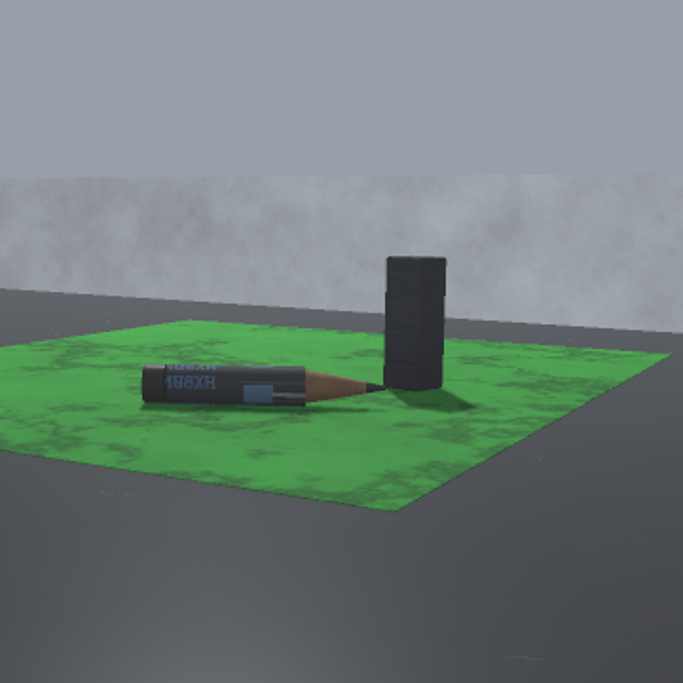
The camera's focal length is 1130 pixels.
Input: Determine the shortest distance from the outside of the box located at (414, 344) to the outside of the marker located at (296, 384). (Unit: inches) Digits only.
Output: 1.8
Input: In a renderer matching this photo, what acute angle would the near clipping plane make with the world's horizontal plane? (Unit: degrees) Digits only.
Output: 83
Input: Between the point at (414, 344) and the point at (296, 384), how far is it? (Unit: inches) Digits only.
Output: 3.0
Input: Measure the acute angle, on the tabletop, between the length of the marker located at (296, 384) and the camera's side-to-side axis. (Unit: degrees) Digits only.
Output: 2
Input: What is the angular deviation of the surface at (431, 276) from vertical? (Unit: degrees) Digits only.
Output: 0
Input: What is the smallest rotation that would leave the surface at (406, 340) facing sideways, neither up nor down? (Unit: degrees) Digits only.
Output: 0
